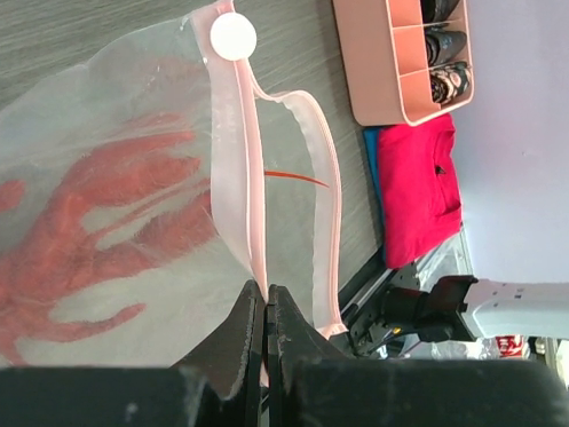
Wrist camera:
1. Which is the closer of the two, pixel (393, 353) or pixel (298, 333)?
pixel (298, 333)
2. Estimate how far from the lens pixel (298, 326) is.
10.2cm
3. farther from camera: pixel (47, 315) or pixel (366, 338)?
pixel (366, 338)
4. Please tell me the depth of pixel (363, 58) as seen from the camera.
58.5cm
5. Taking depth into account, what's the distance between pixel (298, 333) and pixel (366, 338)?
58.9cm
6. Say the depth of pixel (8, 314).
32.1cm
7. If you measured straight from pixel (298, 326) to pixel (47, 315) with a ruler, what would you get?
30.3cm
